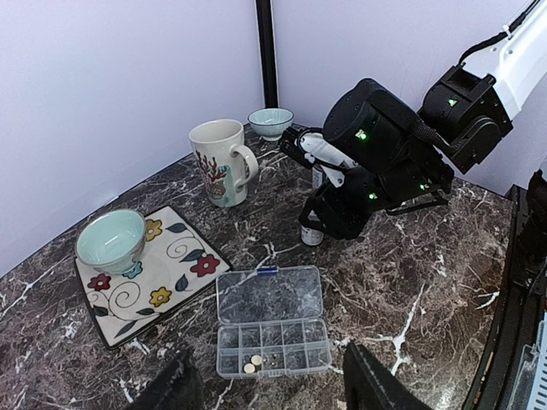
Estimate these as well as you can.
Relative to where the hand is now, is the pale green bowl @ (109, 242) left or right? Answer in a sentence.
Relative to the end effector, the pale green bowl @ (109, 242) falls on the left.
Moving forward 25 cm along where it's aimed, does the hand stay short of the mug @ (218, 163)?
Yes
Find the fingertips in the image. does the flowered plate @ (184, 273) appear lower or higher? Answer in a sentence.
In the image, the flowered plate @ (184, 273) appears higher than the fingertips.
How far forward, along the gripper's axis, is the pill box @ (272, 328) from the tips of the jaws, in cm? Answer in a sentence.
Measured along the approach axis, the fingertips are short of the pill box @ (272, 328) by 18.8 cm.
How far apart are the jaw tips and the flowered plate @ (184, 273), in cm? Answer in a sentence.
Measured from the fingertips, the flowered plate @ (184, 273) is 34.0 cm away.
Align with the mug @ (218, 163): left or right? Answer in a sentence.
With the gripper as reference, the mug @ (218, 163) sits to the left.
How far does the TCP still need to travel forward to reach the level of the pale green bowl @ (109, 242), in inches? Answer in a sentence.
Ignoring sideways offset, the pale green bowl @ (109, 242) is ahead of the fingertips along the gripper's axis by 11.7 in.
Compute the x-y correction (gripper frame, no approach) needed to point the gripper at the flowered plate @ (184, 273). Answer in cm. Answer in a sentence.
To line the gripper up with the flowered plate @ (184, 273) in its own frame, it should move 12.3 cm to the left and 16.7 cm down.
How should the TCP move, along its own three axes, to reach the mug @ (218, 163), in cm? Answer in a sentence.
The TCP reaches the mug @ (218, 163) after a tool-frame translation of 8.2 cm to the left, 3.9 cm down and 38.9 cm forward.
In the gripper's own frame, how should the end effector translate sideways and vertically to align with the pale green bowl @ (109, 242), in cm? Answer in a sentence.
Aligning the claw with the pale green bowl @ (109, 242) in the gripper's own frame takes 25.3 cm to the left and 13.5 cm down.
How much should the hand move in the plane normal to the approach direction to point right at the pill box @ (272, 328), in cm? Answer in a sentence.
To center the pill box @ (272, 328) on the tool axis, the gripper moves 0.4 cm to the right and 18.9 cm down.
